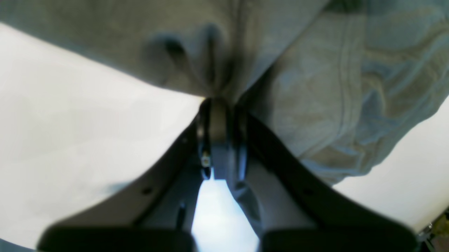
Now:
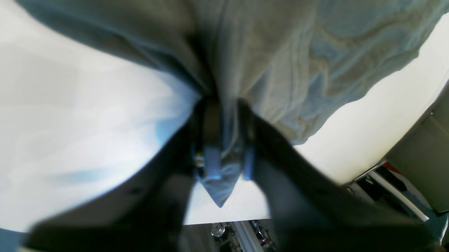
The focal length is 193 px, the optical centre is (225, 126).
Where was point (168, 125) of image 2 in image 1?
hidden
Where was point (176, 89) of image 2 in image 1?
hidden
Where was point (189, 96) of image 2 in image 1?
hidden
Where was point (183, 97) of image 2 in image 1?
hidden
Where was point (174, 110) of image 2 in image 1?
hidden
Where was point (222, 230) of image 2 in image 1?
out of view
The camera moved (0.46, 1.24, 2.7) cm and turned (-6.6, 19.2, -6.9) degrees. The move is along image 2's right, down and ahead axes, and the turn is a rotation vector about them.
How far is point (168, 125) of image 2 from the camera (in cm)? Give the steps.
Same point in image 1: hidden, so can't triangulate
Depth ≈ 12.3 cm
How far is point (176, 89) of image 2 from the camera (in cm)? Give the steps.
Same point in image 1: hidden, so can't triangulate
Depth ≈ 10.6 cm
